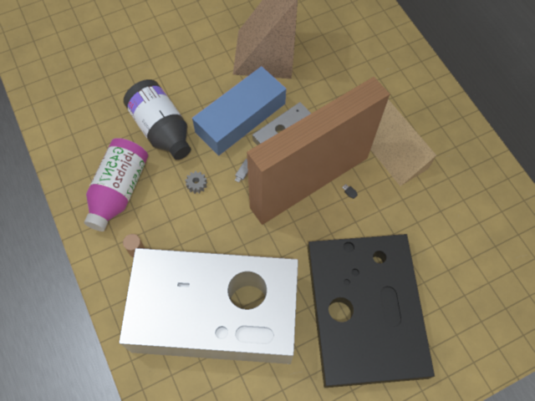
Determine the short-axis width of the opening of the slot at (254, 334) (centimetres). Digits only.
2.1
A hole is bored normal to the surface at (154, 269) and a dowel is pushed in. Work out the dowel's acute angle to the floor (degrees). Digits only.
90
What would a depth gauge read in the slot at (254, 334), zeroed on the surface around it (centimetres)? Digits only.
0.8
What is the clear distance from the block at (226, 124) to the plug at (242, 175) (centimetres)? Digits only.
3.4
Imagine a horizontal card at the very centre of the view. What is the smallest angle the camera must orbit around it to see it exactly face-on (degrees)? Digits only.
24
